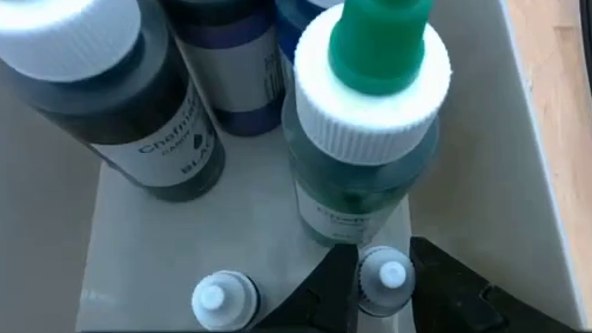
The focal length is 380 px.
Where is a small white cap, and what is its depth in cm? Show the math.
Position in the image: (387, 270)
Edges: (387, 246), (387, 315)
Size in pixels = 315 - 246 = 69 px
Actual size ≈ 1.7 cm
Depth = focal length · actual size / size in pixels = 380 · 1.7 / 69 = 9.4 cm
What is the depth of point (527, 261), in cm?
8.9
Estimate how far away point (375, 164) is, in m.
0.066
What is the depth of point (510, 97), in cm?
9.5
